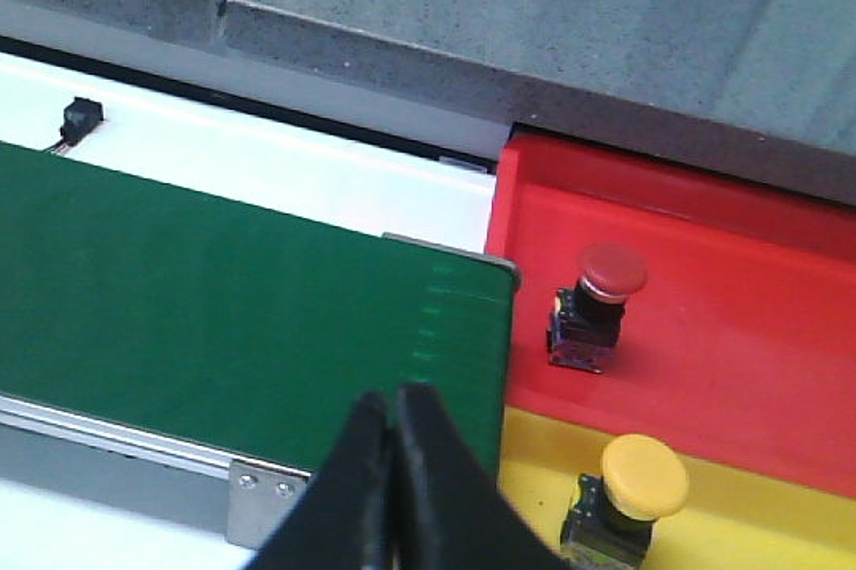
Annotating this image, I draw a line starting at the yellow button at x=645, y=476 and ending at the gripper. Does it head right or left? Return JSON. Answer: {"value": "left"}
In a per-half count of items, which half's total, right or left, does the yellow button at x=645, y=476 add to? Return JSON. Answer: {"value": "right"}
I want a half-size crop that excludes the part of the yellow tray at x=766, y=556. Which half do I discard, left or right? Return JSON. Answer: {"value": "right"}
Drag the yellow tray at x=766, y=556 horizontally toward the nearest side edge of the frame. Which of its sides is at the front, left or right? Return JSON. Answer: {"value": "right"}
